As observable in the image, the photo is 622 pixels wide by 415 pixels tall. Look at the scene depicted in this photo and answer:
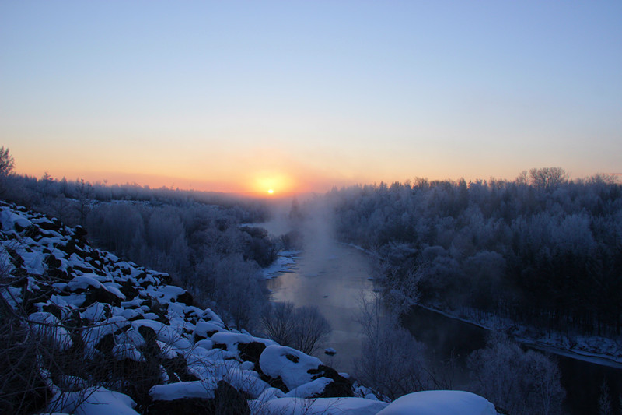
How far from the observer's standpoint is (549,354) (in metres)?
18.5

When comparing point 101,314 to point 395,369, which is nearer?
point 101,314

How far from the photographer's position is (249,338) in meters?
5.76

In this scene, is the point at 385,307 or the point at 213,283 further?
the point at 213,283

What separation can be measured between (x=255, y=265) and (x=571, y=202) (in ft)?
111

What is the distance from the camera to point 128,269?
11391mm

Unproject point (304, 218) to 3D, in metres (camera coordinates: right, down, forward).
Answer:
(-1.58, 2.61, 79.19)

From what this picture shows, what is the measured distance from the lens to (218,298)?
60.5ft

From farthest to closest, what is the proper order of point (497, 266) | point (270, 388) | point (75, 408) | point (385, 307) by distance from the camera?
point (497, 266)
point (385, 307)
point (270, 388)
point (75, 408)

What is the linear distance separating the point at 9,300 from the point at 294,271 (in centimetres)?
3234

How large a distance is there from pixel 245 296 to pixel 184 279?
1171 centimetres

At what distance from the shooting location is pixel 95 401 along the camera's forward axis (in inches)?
92.4

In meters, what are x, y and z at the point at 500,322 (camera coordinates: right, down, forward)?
(13.46, 8.18, 23.48)

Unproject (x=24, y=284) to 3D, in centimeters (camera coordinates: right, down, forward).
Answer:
(-360, 97, 415)

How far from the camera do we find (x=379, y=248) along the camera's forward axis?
33406mm

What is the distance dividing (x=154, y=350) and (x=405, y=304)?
36.4 ft

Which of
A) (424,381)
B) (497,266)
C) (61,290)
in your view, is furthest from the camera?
(497,266)

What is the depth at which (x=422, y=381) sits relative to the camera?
9.41 m

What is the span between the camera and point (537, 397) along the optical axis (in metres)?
12.6

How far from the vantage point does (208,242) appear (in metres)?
29.1

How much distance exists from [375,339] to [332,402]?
29.3 ft

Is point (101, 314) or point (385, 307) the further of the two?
point (385, 307)

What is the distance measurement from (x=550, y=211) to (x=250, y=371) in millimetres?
38921
